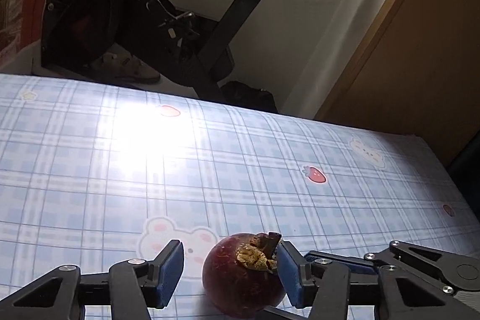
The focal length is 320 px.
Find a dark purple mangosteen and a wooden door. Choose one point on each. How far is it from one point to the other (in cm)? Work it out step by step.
Dark purple mangosteen: at (241, 279), depth: about 17.4 cm
Wooden door: at (445, 36), depth: about 40.8 cm
Difference in the image plane: about 47.2 cm
Depth difference = 40.8 - 17.4 = 23.4 cm
Total distance = sqrt(difference in the image plane^2 + depth difference^2) = sqrt(47.2^2 + 23.4^2) = 52.7 cm
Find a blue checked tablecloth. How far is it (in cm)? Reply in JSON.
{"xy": [67, 158], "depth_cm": 23.9}
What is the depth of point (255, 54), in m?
1.100
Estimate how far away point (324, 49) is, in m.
0.860
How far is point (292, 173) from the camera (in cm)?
32.2
